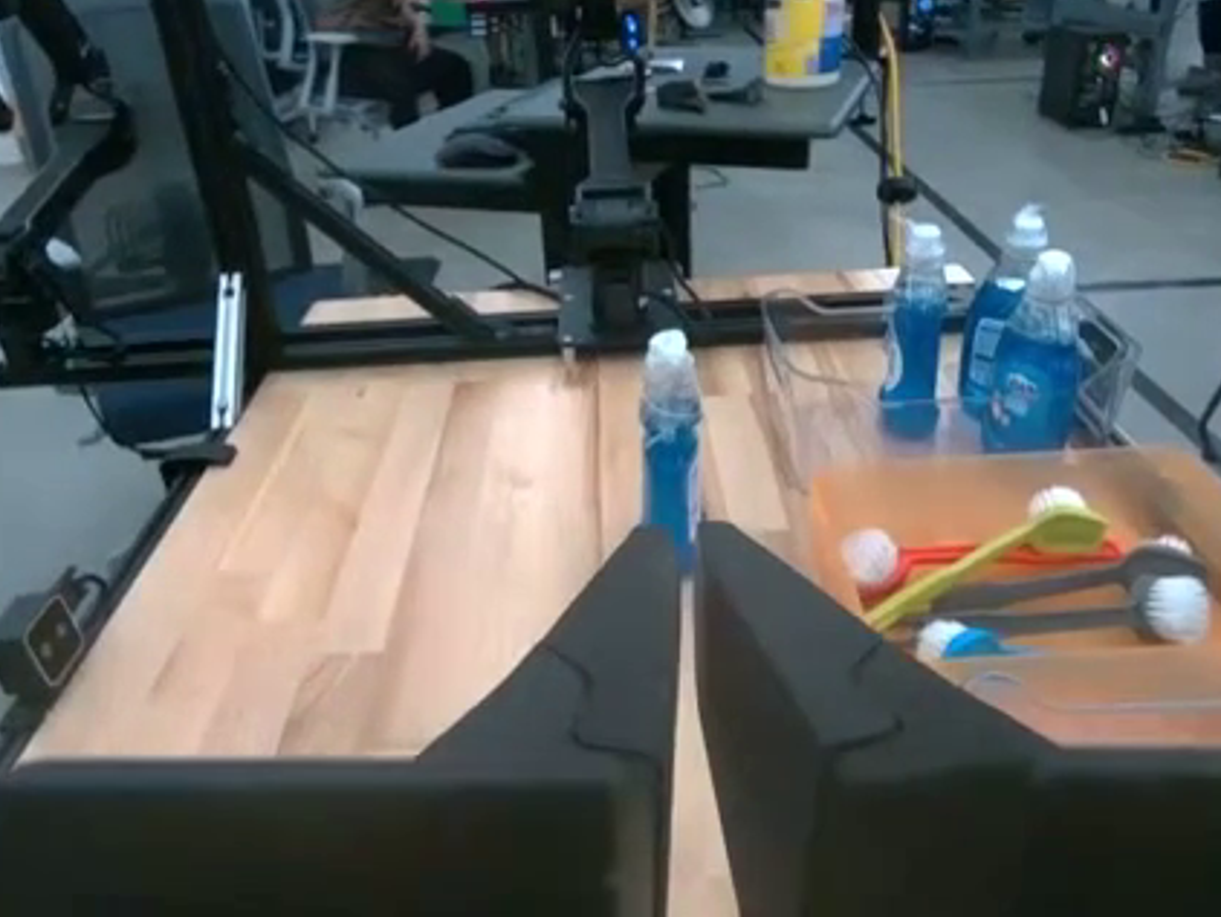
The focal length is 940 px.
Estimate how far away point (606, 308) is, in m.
0.951
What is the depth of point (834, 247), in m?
3.442
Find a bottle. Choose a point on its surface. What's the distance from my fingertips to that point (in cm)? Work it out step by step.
Where the fingertips would meet: at (688, 565), depth ~ 10.9 cm
Bottle: at (1040, 348), depth ~ 67.0 cm
Forward = object depth - fingertip depth = 67.0 - 10.9 = 56.1 cm
Right of the fingertips ~ 30.6 cm
Down from the fingertips ~ -5.9 cm
Total distance = sqrt(forward**2 + right**2 + down**2) = sqrt(56.1**2 + 30.6**2 + (-5.9)**2) = 64.2 cm
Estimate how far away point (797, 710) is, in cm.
6.7
